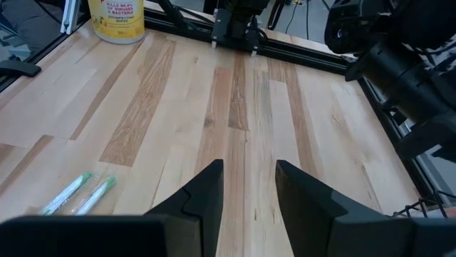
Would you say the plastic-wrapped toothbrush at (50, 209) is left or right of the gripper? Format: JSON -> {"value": "left"}
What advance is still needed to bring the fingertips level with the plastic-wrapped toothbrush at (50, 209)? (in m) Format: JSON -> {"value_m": 0.120}
